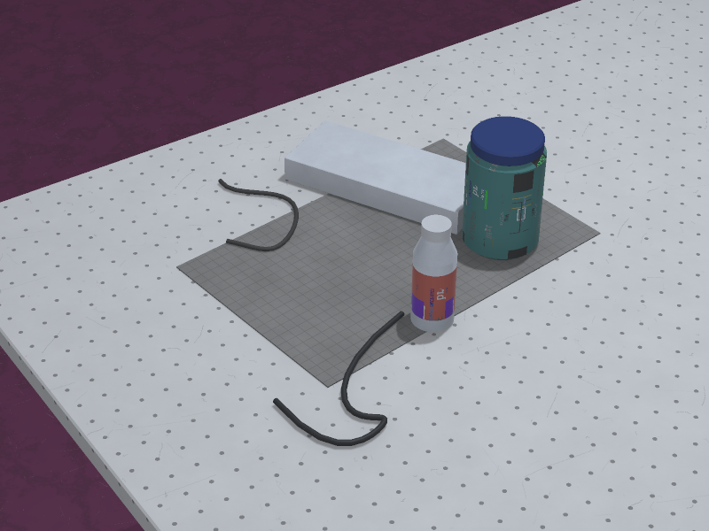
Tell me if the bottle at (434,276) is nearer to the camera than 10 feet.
Yes
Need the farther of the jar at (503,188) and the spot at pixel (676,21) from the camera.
The spot at pixel (676,21)
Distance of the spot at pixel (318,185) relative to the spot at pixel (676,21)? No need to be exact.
About 2 feet
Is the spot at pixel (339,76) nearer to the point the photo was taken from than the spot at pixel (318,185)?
No
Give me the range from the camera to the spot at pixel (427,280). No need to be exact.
About 5 feet
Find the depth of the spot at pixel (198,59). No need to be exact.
About 13 feet
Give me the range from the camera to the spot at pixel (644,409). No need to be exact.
About 5 feet
